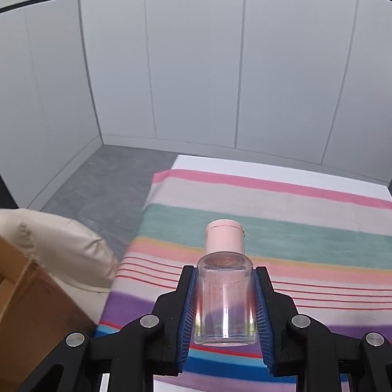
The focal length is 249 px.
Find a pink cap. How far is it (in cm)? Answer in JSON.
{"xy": [224, 238], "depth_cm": 11.8}
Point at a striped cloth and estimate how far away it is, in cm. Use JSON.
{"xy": [304, 237], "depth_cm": 42.3}
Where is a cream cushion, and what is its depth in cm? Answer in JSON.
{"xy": [54, 237], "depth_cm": 32.9}
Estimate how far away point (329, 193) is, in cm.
51.0
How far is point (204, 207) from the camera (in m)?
0.47
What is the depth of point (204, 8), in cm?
81.4
